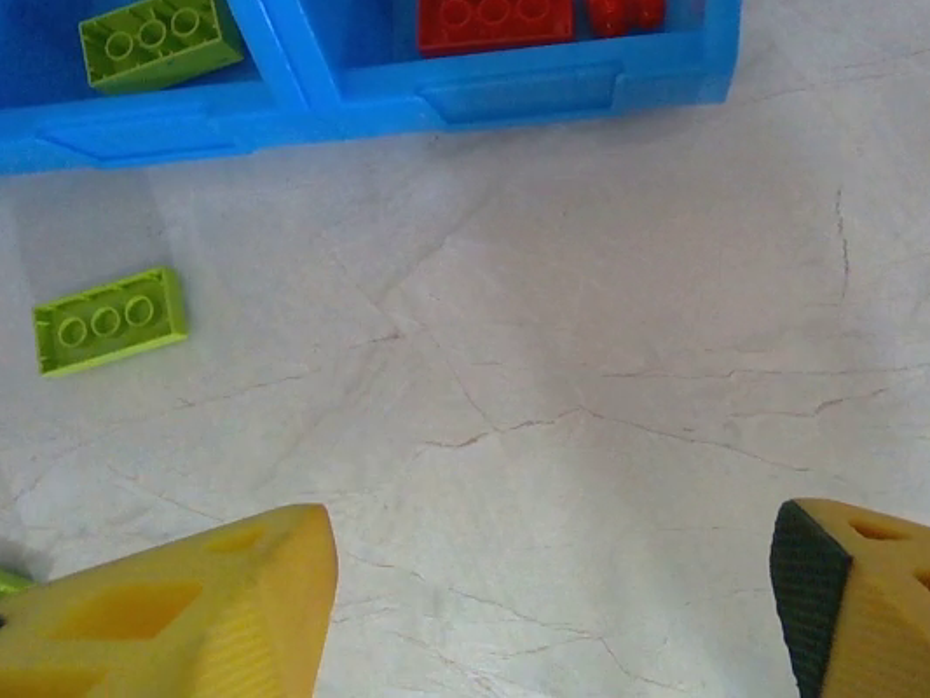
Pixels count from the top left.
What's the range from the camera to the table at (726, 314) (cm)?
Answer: approx. 27.3 cm
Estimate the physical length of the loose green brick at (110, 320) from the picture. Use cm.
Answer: approx. 6.7 cm
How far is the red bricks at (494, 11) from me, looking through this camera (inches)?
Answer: approx. 11.2 in
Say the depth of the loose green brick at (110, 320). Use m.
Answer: approx. 0.298 m
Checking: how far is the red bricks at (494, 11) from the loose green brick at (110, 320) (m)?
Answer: approx. 0.213 m
